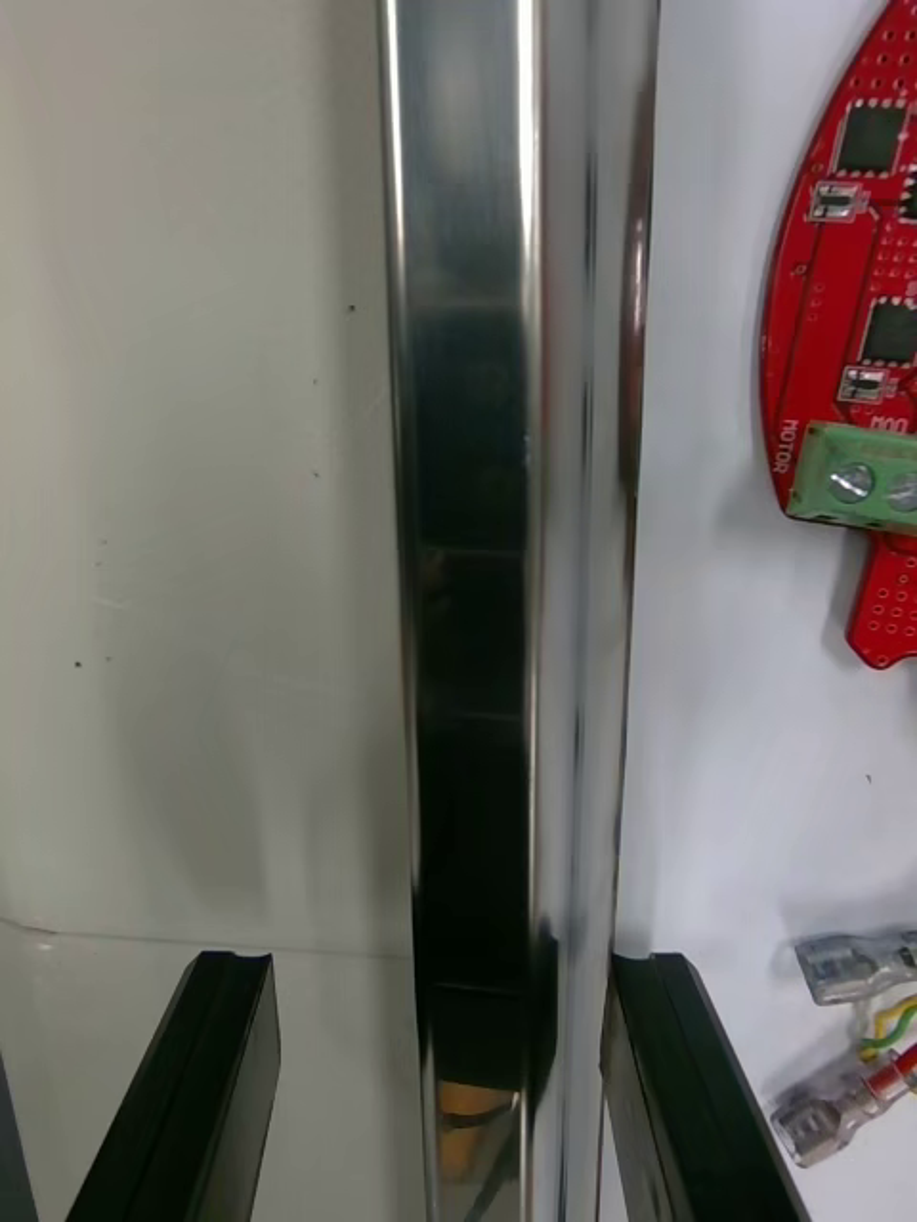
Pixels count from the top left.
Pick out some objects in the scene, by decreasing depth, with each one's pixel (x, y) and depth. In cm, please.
- clear wire connector: [812, 1127]; 11.0 cm
- clear wire connector: [835, 969]; 10.1 cm
- red circuit board: [839, 329]; 8.0 cm

